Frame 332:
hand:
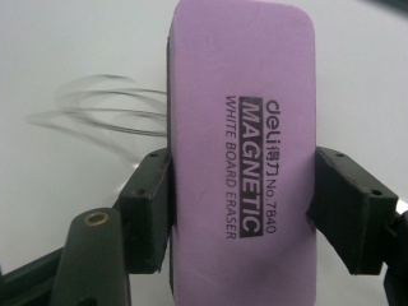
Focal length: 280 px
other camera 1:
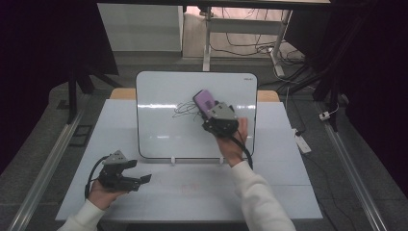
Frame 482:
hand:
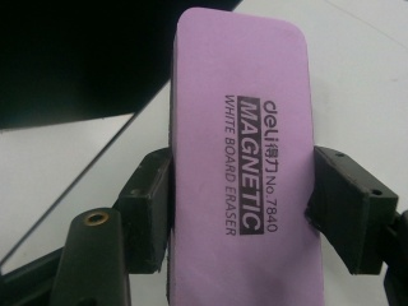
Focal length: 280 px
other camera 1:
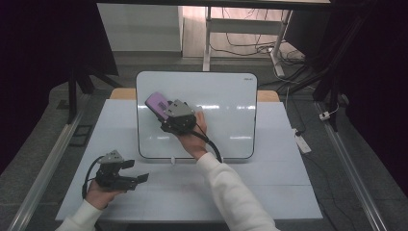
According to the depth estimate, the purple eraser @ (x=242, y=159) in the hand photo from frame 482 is 0.086 m from the camera.
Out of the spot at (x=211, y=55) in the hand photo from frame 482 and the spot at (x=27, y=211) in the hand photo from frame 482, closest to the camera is the spot at (x=211, y=55) in the hand photo from frame 482.
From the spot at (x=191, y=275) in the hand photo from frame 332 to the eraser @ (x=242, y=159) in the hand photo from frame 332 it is 0.039 m.
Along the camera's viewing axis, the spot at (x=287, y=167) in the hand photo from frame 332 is 0.088 m out.
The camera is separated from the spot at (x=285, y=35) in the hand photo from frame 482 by 0.097 m.
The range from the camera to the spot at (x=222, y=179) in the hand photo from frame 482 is 0.084 m.
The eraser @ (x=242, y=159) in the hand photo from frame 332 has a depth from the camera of 0.085 m.
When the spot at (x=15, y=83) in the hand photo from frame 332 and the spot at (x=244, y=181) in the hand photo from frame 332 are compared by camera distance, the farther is the spot at (x=15, y=83) in the hand photo from frame 332.
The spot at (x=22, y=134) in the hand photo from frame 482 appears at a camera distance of 0.349 m.
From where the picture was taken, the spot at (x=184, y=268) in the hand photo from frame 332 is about 0.085 m away.
